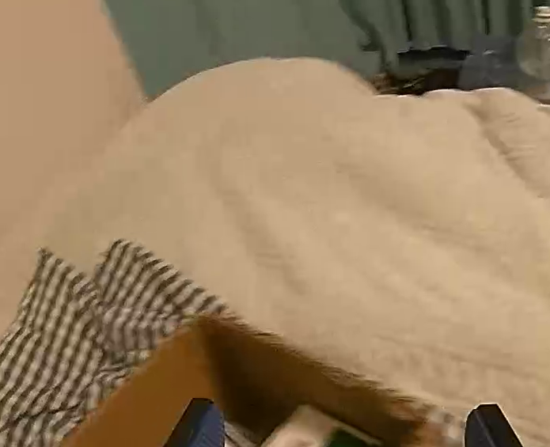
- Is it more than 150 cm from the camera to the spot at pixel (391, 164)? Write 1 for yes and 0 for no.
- 0
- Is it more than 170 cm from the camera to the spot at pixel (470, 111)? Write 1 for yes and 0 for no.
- 0
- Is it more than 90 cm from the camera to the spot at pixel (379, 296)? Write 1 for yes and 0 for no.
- 0
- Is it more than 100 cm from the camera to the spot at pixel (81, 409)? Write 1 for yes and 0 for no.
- 0
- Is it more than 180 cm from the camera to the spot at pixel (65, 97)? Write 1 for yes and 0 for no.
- 0
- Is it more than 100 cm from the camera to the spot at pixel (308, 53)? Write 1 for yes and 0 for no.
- 1
